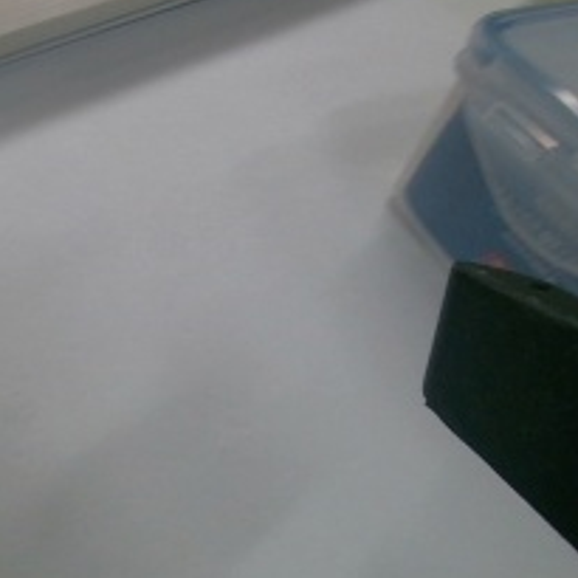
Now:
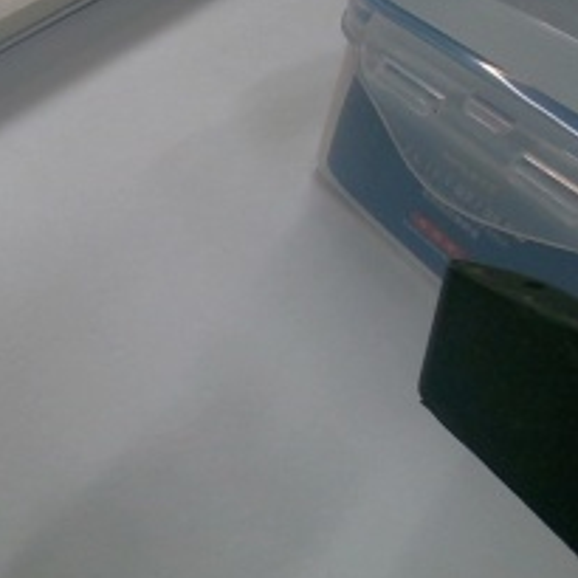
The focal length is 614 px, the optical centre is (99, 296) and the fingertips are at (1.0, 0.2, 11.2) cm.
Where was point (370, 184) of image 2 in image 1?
[447, 219]
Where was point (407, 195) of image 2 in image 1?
[484, 234]
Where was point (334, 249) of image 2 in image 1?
[400, 274]
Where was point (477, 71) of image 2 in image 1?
out of view
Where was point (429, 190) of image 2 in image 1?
[516, 232]
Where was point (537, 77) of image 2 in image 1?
out of view
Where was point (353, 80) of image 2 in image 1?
[454, 118]
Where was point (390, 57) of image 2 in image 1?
[504, 102]
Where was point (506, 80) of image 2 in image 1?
out of view
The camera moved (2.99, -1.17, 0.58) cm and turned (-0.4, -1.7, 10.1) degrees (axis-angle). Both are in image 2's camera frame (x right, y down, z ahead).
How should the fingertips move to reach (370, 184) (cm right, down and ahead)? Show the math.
In image 1: (447, 219)
Lens distortion: small
Corrected for the turn = (447, 219) rotated by (0.4, 1.7, -10.1) degrees = (452, 151)
Disparity in x = 452 − 370 = 82 px
Pixels from centre = 452 − 99 = 353 px
Depth = (focal length × move right − pixels from centre × move ahead) / disparity = (614 × 2.99 − 353 × 0.58) / 82 = (1835.86 − 204.74) / 82 = 1631.12 / 82 = 19.9 cm
Right of the camera = (x − centre x) × depth / focal length = (370 − 99) × 19.9 / 614 = 8.8 cm
Down from the camera = (y − centre y) × depth / focal length = (184 − 296) × 19.9 / 614 = -3.6 cm
Offset = (right, down, depth) − fingertips = (8.8, -3.6, 19.9) − (1.0, 0.2, 11.2) = (7.8, -3.8, 8.7) cm
Is that point where the fingertips would close? no
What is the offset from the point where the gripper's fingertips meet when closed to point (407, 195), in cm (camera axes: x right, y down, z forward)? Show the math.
In image 1: (484, 234)
Lens distortion: small
Corrected for the turn = (484, 234) rotated by (0.4, 1.7, -10.1) degrees = (493, 159)
Disparity in x = 493 − 407 = 86 px
Pixels from centre = 493 − 99 = 394 px
Depth = (focal length × move right − pixels from centre × move ahead) / disparity = (614 × 2.99 − 394 × 0.58) / 86 = (1835.86 − 228.52) / 86 = 1607.34 / 86 = 18.7 cm
Right of the camera = (x − centre x) × depth / focal length = (407 − 99) × 18.7 / 614 = 9.4 cm
Down from the camera = (y − centre y) × depth / focal length = (195 − 296) × 18.7 / 614 = -3.1 cm
Offset = (right, down, depth) − fingertips = (9.4, -3.1, 18.7) − (1.0, 0.2, 11.2) = (8.4, -3.3, 7.5) cm
Is that point where the fingertips would close? no
